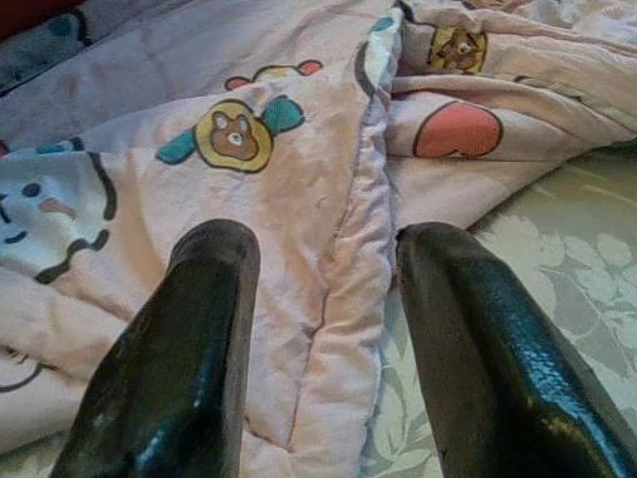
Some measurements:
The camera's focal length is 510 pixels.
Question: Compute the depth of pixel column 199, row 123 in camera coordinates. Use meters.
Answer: 0.414 m

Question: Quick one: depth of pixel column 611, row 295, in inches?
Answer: 14.8 in

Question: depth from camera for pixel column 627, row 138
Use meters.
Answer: 0.416 m

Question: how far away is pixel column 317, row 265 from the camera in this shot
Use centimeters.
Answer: 36.1 cm

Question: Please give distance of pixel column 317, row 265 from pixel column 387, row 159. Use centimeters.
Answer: 11.7 cm

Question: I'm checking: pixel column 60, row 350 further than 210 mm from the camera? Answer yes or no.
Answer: yes

